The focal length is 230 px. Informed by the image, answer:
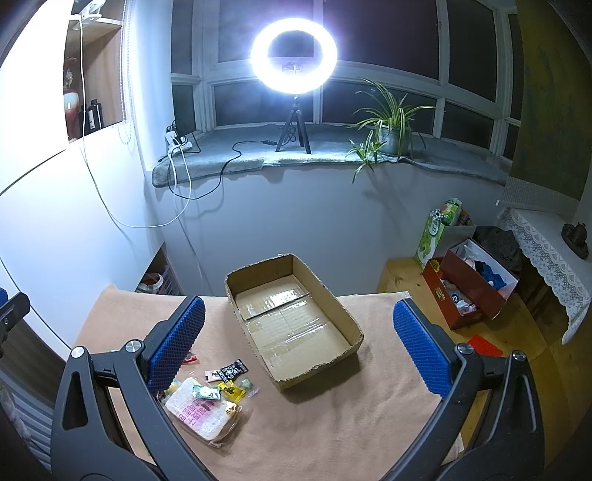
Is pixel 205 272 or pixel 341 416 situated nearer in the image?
pixel 341 416

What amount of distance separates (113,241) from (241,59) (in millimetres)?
1211

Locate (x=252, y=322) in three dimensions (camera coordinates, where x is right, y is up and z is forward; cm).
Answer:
(-8.7, -17.1, 41.3)

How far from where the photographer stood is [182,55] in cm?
84.6

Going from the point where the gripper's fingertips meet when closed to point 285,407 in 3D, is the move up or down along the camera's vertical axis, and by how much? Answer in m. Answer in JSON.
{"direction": "down", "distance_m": 0.235}

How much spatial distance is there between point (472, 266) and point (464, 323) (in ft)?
0.69

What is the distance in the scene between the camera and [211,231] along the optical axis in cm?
82.4

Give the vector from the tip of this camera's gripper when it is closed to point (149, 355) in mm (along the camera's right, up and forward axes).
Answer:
(-55, -7, -69)

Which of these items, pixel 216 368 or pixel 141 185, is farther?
pixel 141 185

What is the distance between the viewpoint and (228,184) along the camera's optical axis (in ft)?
2.38

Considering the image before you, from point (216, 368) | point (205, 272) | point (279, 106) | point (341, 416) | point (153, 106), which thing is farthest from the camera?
point (279, 106)

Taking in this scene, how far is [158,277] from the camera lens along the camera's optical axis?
825 millimetres

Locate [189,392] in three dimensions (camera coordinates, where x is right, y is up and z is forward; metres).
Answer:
(-0.167, -0.244, 0.259)

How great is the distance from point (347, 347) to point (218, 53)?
1.55 meters

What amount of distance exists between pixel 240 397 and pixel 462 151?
1578mm

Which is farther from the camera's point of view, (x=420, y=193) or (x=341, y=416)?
(x=420, y=193)

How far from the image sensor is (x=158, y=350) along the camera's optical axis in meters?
0.07

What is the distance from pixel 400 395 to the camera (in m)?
0.28

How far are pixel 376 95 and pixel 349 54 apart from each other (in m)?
0.32

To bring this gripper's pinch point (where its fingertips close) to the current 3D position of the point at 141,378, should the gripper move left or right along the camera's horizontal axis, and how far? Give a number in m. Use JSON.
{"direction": "left", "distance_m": 0.051}

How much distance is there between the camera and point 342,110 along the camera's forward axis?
1267 mm

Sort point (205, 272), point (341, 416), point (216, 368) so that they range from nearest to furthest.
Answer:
point (341, 416) → point (216, 368) → point (205, 272)

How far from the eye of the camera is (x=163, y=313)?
0.42m

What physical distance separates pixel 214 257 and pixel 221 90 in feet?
3.43

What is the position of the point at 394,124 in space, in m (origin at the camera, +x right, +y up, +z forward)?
(0.312, 0.355, 0.626)

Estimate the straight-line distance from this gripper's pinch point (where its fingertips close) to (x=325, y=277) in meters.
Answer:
0.87

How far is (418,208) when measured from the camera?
31.16 inches
